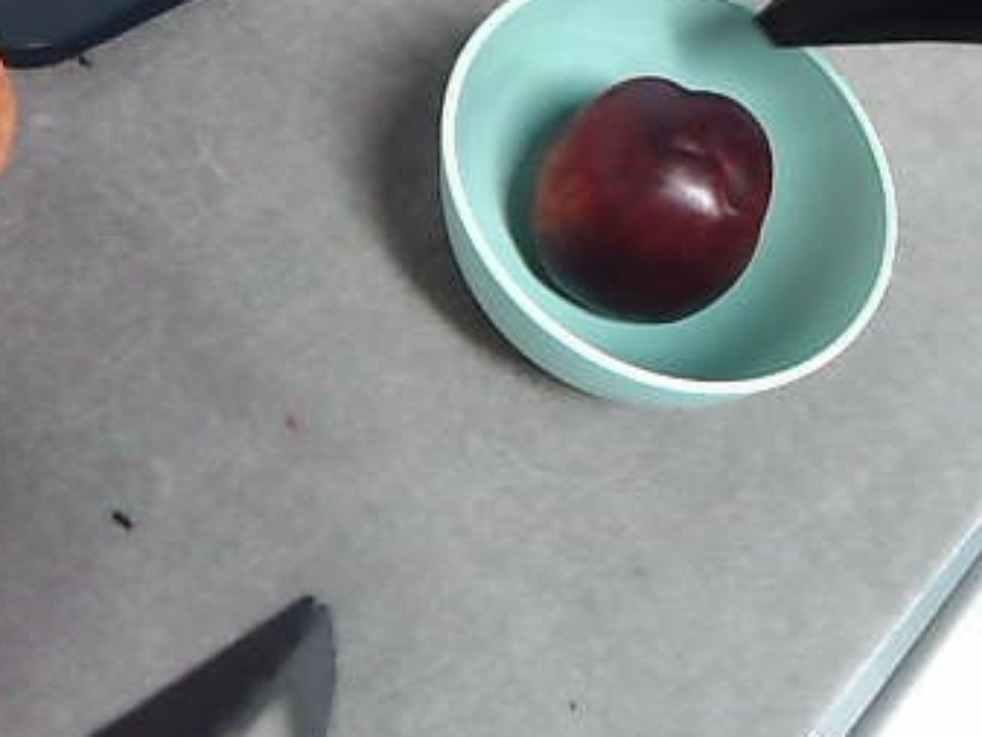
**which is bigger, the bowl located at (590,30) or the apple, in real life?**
the bowl

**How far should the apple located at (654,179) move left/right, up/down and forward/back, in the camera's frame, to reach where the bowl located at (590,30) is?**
0.018 m left, then 0.044 m up, then 0.033 m forward

